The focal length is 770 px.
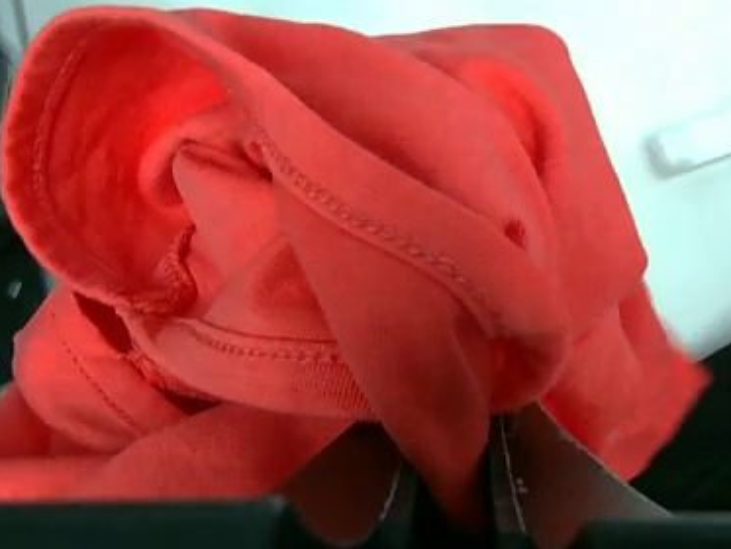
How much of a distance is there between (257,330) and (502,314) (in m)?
0.04

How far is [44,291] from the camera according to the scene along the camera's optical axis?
0.43 meters

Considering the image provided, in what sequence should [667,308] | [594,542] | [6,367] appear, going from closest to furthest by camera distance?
[594,542], [6,367], [667,308]

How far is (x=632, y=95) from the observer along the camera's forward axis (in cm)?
52.2

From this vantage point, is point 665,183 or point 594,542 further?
point 665,183

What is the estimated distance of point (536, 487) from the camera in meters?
0.08

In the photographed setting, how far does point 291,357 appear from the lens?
109mm

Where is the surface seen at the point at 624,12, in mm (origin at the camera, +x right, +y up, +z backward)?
(189, 192, -540)

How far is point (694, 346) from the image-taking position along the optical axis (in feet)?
1.56

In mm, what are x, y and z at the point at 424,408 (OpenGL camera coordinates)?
(7, -16, -91)

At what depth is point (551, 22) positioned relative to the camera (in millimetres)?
530

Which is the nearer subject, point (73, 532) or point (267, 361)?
point (73, 532)

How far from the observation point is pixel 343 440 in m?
0.10

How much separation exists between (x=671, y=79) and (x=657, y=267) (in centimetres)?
14.6

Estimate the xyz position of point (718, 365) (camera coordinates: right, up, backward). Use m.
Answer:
(0.217, -0.056, -0.447)

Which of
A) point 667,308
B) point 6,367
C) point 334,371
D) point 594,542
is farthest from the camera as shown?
point 667,308

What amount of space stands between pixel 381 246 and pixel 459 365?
1.8 cm

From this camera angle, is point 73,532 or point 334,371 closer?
point 73,532

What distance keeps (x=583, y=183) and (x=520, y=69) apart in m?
0.02

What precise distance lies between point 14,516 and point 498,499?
0.165ft

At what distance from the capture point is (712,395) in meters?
0.44

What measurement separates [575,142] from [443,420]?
0.07m

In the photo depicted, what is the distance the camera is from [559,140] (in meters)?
0.14
